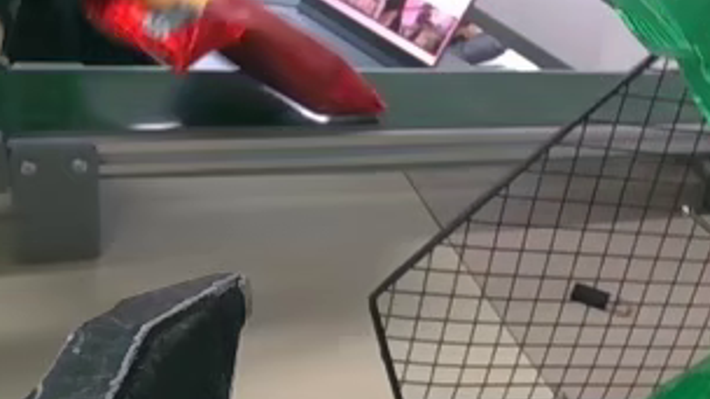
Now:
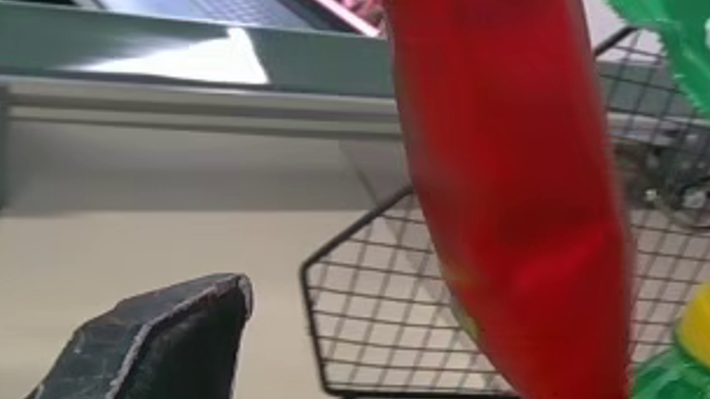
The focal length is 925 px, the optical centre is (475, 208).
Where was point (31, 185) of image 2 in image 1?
[122, 237]
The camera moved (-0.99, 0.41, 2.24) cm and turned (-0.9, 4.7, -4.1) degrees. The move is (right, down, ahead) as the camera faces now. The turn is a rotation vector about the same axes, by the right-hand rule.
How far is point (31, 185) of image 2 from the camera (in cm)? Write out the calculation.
Match in image 1: (122, 237)
Lens distortion: small
Corrected for the turn = (122, 237) rotated by (0.9, -4.7, 4.1) degrees = (31, 194)
Parallax in y = 194 − 185 = 9 px, too small to triangulate
Depth by eye ≈ 46.3 cm
